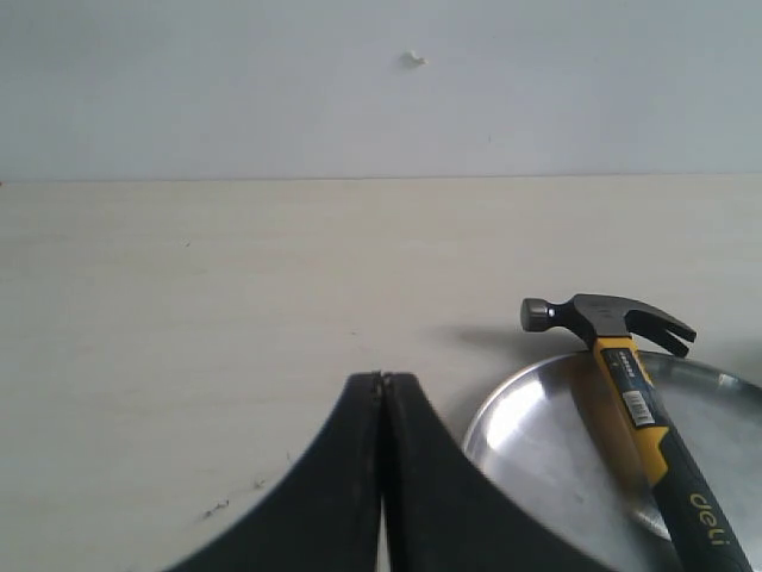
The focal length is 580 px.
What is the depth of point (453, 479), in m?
0.078
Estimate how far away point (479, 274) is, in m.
0.488
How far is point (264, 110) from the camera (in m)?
0.548
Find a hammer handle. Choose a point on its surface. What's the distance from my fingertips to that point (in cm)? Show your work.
Where the fingertips would meet: at (386, 416), depth ~ 12.0 cm
Hammer handle: at (705, 541), depth ~ 28.0 cm
Ahead = object depth - fingertip depth = 28.0 - 12.0 = 16.0 cm
Right of the fingertips ~ 15.3 cm
Down from the fingertips ~ 10.2 cm
Total distance = sqrt(ahead**2 + right**2 + down**2) = sqrt(16.0**2 + 15.3**2 + 10.2**2) = 24.4 cm
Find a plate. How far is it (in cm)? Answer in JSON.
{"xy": [575, 477], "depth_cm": 33.8}
